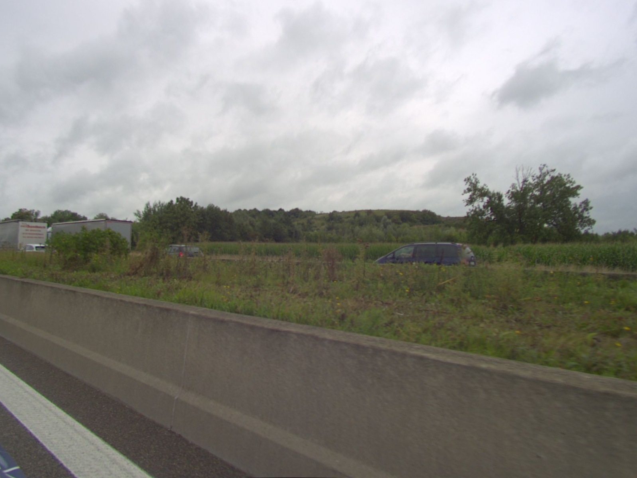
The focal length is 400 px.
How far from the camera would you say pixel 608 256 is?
97.7 feet

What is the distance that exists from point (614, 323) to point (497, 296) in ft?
3.52

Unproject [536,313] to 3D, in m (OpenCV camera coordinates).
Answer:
(1.74, 0.58, 3.30)

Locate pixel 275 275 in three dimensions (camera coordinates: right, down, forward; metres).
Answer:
(-0.69, 0.57, 6.32)

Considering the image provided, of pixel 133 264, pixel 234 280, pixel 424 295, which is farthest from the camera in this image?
pixel 133 264

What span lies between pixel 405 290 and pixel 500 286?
0.96 meters

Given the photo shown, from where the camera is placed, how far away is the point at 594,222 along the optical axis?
8312 centimetres

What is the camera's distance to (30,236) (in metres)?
37.3

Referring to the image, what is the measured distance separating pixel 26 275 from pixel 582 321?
26.5 feet

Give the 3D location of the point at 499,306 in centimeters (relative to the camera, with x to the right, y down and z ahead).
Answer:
(161, 58, 366)

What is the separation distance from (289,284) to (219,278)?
1.14m

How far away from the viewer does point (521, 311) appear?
3.48 metres

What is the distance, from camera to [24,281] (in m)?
6.02

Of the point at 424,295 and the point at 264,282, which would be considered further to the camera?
the point at 264,282

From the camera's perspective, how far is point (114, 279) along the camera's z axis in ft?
21.8

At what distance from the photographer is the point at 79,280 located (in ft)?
21.5

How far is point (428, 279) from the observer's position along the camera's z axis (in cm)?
513

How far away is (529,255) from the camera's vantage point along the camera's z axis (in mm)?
3589

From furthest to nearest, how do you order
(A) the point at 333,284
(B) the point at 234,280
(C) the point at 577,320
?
(B) the point at 234,280 > (A) the point at 333,284 > (C) the point at 577,320

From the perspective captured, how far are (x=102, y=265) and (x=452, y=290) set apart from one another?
7.02 metres

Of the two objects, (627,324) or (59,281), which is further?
(59,281)

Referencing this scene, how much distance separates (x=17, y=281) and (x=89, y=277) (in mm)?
1176
